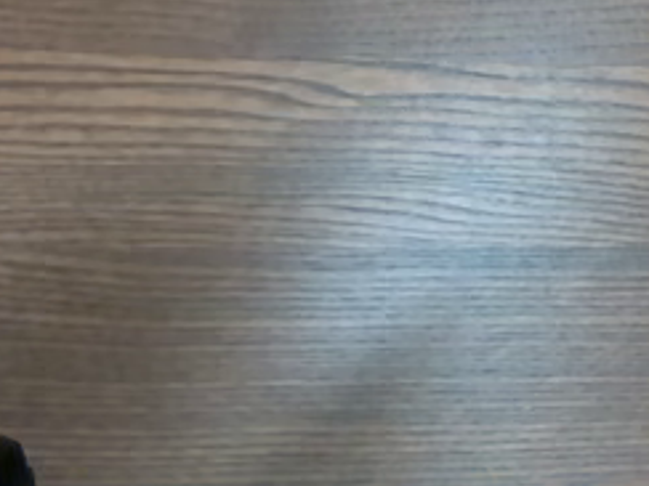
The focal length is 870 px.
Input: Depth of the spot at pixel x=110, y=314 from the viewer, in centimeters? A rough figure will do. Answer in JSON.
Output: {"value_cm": 33}
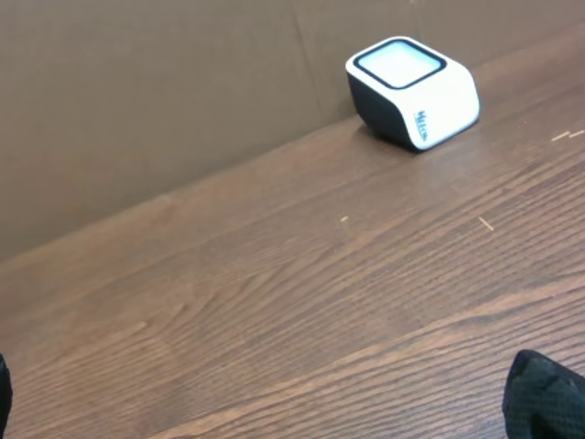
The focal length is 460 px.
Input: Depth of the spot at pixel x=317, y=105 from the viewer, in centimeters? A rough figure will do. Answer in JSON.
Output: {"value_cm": 63}
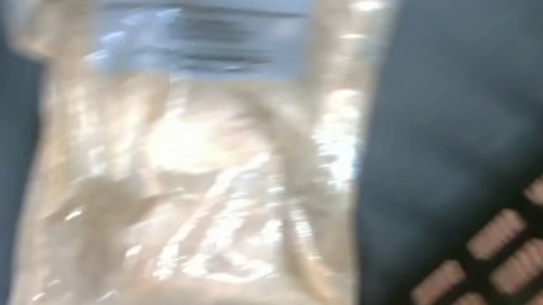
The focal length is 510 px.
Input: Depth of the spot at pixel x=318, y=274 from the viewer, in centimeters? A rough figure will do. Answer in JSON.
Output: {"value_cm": 23}
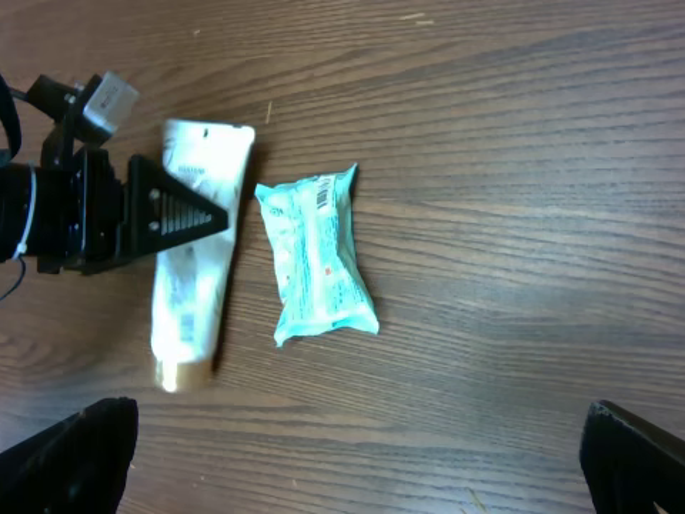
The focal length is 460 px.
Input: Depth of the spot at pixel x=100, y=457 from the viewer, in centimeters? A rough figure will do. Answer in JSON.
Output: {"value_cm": 8}
